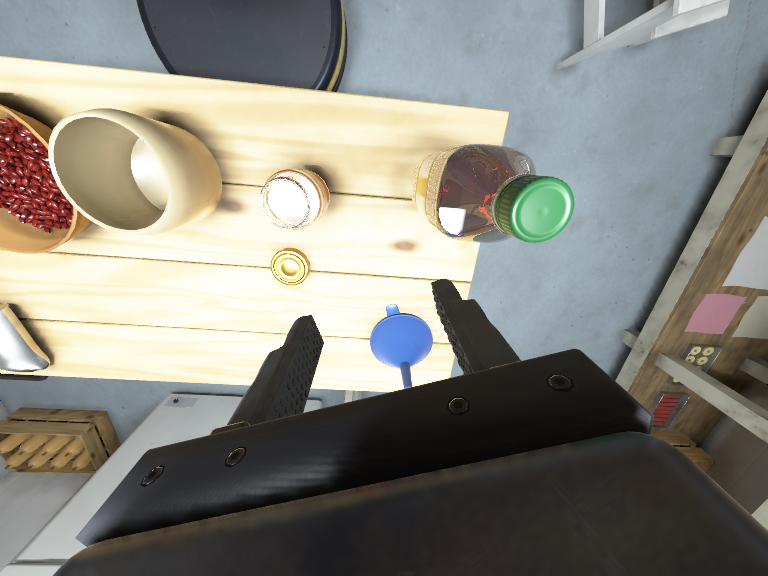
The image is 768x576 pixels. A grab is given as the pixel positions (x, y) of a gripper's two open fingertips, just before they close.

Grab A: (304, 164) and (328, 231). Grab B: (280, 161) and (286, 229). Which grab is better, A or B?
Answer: B

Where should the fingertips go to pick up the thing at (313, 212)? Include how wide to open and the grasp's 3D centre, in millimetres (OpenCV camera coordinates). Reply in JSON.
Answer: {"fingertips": [[285, 163], [307, 232]], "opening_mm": 82, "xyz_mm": [-107, -108, 339]}

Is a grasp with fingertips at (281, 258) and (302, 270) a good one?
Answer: No

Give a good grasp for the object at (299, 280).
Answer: [[270, 249], [311, 281]]

